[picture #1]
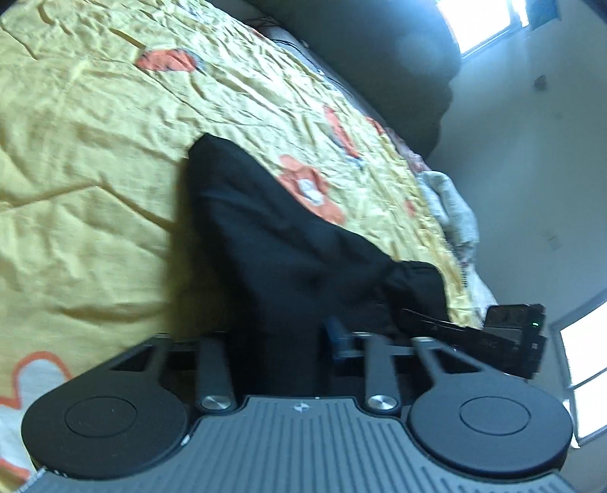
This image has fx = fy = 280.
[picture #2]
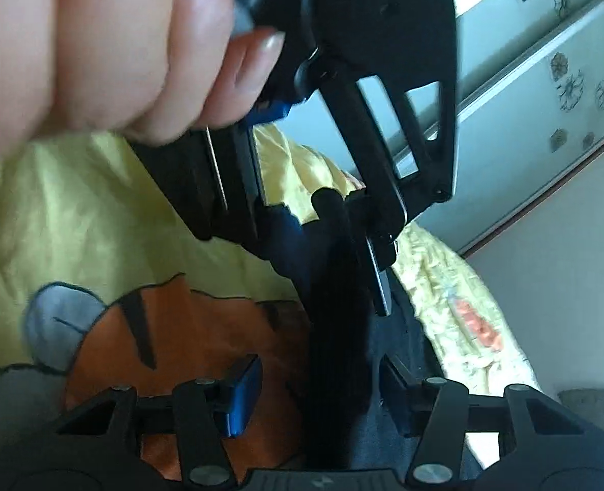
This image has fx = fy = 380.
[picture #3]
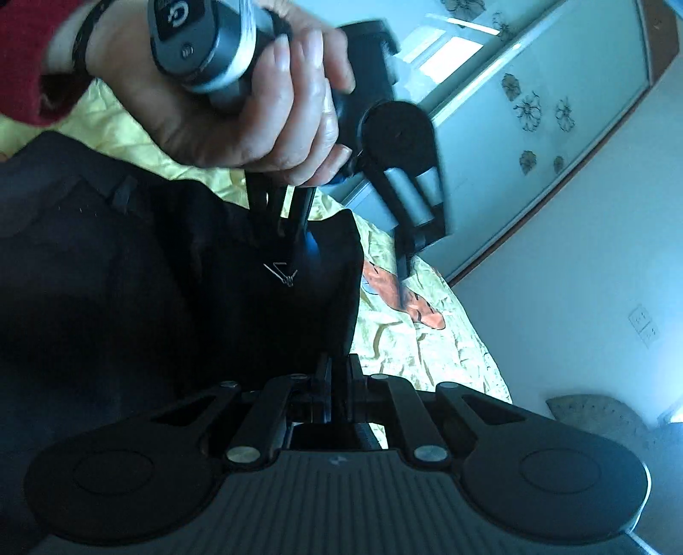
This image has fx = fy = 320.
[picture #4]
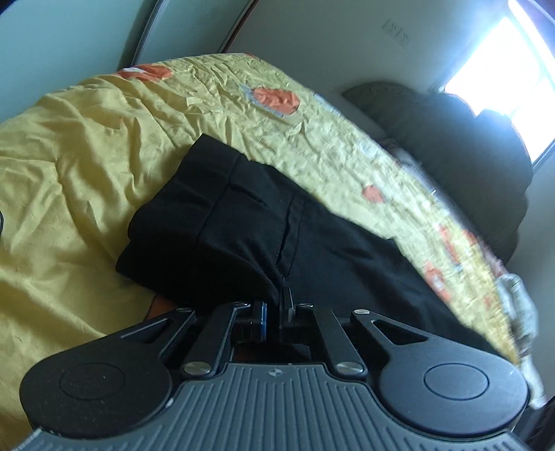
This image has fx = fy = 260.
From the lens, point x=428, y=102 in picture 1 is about 1.55 meters away.
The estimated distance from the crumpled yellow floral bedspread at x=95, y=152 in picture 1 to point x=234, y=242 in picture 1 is 0.10 meters.
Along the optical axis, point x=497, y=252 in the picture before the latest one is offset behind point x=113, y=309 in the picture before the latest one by 1.29 meters.
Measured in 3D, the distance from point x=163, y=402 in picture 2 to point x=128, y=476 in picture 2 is 0.03 meters.
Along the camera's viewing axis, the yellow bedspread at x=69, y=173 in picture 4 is 0.14 meters out.
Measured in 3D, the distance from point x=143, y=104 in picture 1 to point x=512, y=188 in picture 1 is 2.11 meters.
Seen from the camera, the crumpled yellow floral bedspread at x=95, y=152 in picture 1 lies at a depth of 0.12 meters.
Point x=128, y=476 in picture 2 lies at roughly 0.05 meters from the camera.
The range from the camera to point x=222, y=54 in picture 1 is 0.30 meters.
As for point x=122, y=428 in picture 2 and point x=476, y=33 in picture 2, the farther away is point x=476, y=33 in picture 2.
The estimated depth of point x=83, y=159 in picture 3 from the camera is 0.16 meters.
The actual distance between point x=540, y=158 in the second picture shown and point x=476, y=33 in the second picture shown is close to 0.65 meters.
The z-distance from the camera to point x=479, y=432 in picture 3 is 0.06 meters.
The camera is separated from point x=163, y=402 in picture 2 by 0.08 meters.
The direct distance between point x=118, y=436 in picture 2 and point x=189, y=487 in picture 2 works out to 0.02 meters.
